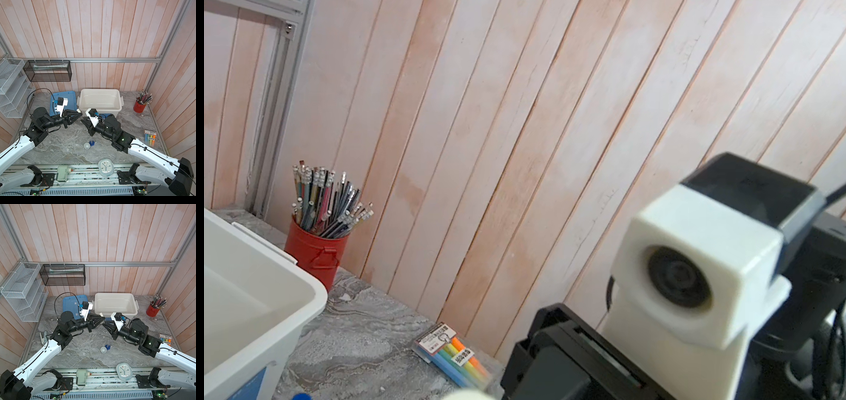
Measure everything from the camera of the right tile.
Which has the larger depth value, pixel (311, 328) or pixel (662, 27)? Reply in plain English.
Answer:
In terms of distance to the camera, between pixel (311, 328) and pixel (662, 27) the larger belongs to pixel (662, 27).
In terms of distance from the camera, does pixel (810, 120) exceed pixel (618, 382)? Return a boolean.
Answer:
True
How much distance separates the camera from pixel (336, 284)? [centimetres] Reply in plain English.
Answer:
The range from the camera to pixel (336, 284) is 68 cm.
Is pixel (387, 156) farther from the camera than pixel (244, 272)? Return a boolean.
Answer:
True
How far apart, point to point, are pixel (311, 328) and pixel (387, 156)? [centimetres] Reply in plain English.
Answer:
A straight line from pixel (311, 328) to pixel (387, 156) would be 33 cm long.
